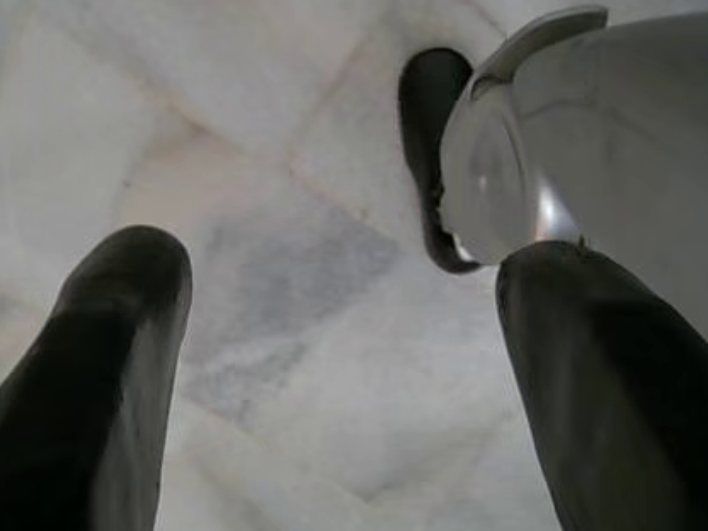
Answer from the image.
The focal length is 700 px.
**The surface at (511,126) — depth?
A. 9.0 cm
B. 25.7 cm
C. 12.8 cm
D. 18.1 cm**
B

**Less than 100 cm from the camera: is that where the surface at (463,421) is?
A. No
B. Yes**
B

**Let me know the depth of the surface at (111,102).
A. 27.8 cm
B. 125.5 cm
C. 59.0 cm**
C

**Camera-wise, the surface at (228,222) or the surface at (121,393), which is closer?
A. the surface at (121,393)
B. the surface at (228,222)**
A

